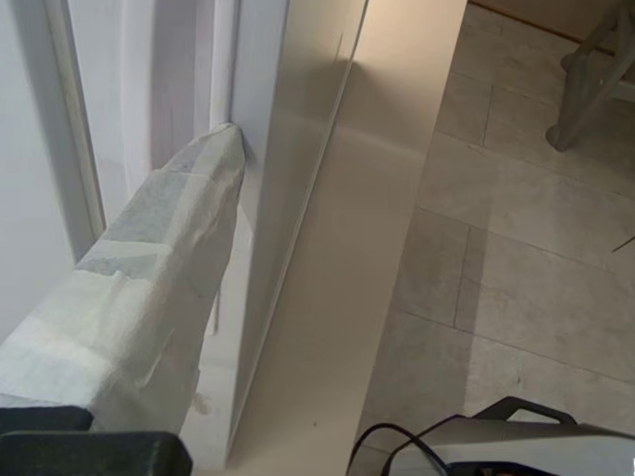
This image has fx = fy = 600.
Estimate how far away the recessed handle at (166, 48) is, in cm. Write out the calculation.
Physical size ≈ 2.4 cm
Opposite edges: (122, 45), (233, 54)
Size in pixels = √((233 − 122)² + (54 − 45)²) = 111 px
Distance from the camera = focal length × physical size / size in pixels = 600 × 2.4 / 111 = 13.0 cm
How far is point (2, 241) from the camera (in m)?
0.180
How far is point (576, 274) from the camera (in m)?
1.511
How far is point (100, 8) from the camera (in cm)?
12.4
